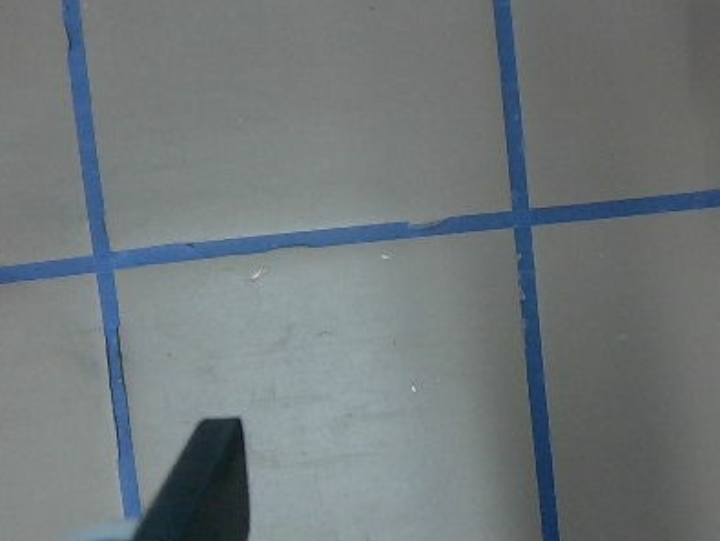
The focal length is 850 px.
Q: From this vantage point, how far off is the point at 686,17, in inches? Round it.
A: That's 18 inches.
Q: What's the distance between the point at 686,17 and the point at 133,299, in inches? Round it.
A: Roughly 14 inches in a straight line.
Q: What depth does the camera see the point at 95,142 at, in inches? Round it.
A: That's 19 inches.
Q: Tell me how far it is between the point at 336,84 and the point at 95,142. (in inches) Round it.
A: Roughly 6 inches in a straight line.
